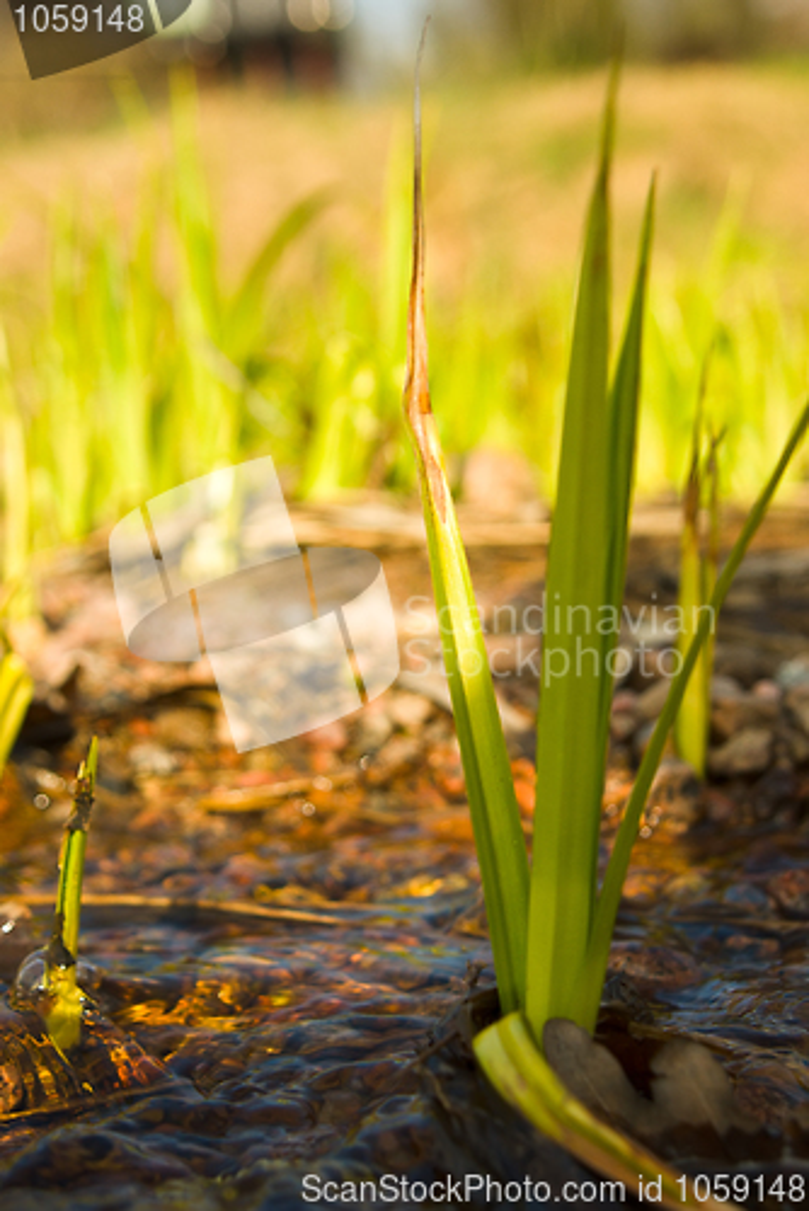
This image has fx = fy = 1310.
Tell me how far into the scene the green grass blade at (471, 659) sits, measured from the camera. (Unit: mm) -> 299 millimetres
Straight-line distance, the green grass blade at (471, 659) to the green sprout at (698, 587) (mm)? -> 205 millimetres
Q: distance between the spot at (691, 788) and the spot at (643, 584) (mm)? -> 180 millimetres
Can you tell me which is farther away, the spot at (255, 509) or the green sprout at (698, 587)? -> the spot at (255, 509)
how far away is the spot at (643, 584) from the camera in this shot
(Unit: mm) -> 656 millimetres
